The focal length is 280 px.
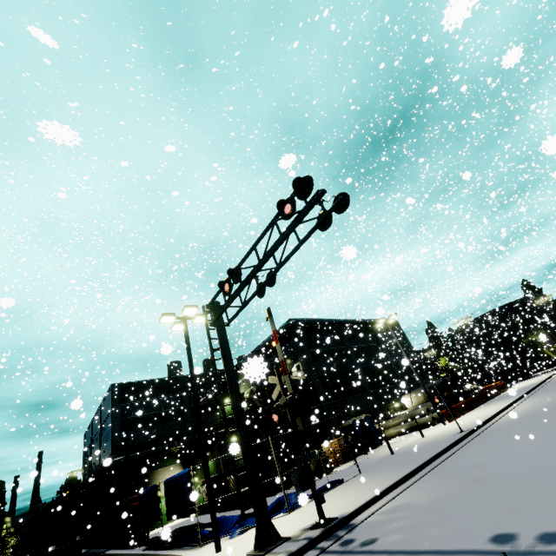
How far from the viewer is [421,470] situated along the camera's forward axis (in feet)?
39.2

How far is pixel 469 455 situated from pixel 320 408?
1774 centimetres

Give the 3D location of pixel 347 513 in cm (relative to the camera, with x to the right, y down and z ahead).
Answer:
(223, 762, 898)

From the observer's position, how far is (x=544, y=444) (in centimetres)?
964

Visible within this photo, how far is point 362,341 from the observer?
1559 inches

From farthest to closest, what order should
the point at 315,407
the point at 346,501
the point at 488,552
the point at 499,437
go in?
the point at 315,407 > the point at 499,437 > the point at 346,501 > the point at 488,552

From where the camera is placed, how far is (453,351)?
58.2 m

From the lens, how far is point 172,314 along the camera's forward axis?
14.5 metres

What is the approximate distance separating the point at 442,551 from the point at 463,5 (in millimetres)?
8155

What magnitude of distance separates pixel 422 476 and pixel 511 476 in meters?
4.15

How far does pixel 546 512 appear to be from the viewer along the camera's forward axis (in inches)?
215

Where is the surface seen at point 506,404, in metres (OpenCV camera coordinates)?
(17.42, 9.62, 21.16)

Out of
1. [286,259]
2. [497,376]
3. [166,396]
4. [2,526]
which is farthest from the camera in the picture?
[2,526]

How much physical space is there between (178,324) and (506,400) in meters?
27.7

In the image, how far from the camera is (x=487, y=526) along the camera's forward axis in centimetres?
575

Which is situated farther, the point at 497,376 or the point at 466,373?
the point at 466,373

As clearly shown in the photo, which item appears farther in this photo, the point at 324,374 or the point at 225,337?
the point at 324,374

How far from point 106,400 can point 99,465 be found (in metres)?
9.11

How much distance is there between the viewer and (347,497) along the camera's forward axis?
11.2 metres

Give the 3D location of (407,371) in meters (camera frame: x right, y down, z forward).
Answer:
(19.13, 13.85, 41.22)

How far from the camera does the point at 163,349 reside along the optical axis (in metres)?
2.63

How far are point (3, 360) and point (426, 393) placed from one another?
93.9 ft

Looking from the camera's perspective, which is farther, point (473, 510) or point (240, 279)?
point (240, 279)
